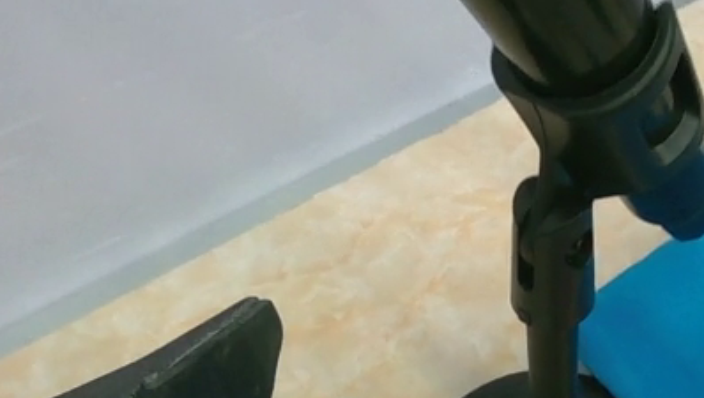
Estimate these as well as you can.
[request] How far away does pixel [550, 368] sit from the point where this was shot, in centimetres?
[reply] 23.1 cm.
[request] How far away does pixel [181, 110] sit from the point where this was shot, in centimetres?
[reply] 43.2 cm.
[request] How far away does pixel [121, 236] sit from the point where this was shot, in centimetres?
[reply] 44.7 cm.
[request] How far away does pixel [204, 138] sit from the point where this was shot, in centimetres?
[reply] 44.8 cm.
